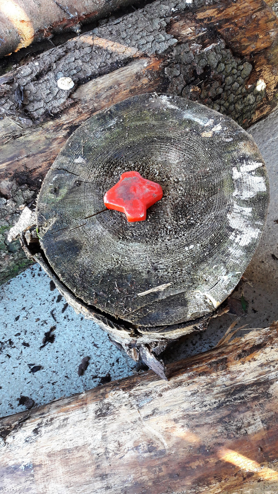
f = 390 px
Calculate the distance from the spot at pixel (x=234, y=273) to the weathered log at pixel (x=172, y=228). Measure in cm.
9.1 cm
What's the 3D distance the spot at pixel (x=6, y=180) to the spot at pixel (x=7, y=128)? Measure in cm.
8.2 cm
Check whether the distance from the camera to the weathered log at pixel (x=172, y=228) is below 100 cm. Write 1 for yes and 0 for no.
1
